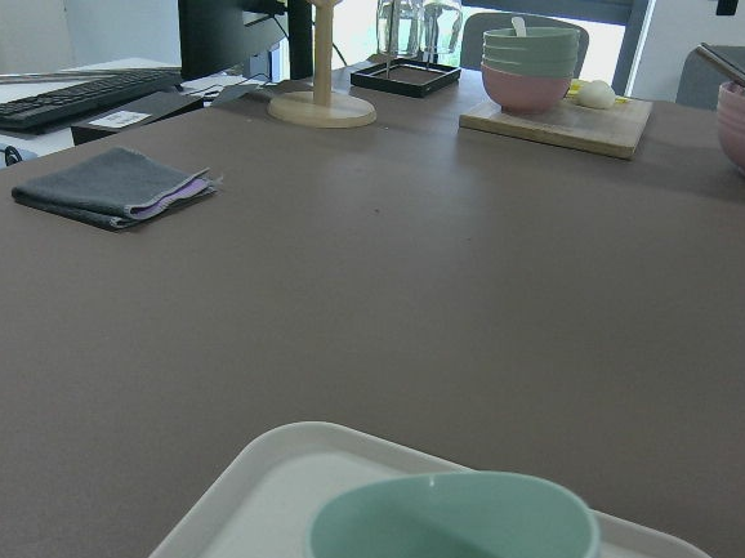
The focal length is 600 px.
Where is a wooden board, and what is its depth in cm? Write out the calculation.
Position in the image: (610, 132)
Endpoints: (460, 122), (642, 129)
Size in pixels = √((642 - 460)² + (129 - 122)²) = 182 px
True size ≈ 26.0 cm
Depth = focal length × true size / size in pixels = 600 × 26.0 / 182 = 85.7 cm
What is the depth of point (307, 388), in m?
0.337
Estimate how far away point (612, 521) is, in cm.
25.9
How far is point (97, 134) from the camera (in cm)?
79.8
